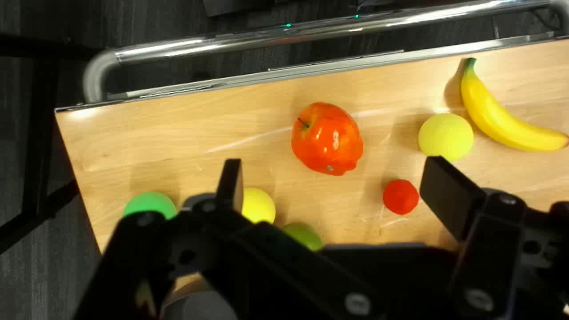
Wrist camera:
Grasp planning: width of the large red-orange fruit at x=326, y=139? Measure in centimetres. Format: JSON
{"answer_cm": 8.4}
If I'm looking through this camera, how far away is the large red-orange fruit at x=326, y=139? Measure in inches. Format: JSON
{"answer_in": 13.3}
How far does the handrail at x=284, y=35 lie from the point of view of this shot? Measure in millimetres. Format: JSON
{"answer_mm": 406}
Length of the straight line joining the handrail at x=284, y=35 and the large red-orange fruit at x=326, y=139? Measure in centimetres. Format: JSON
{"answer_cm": 15.6}
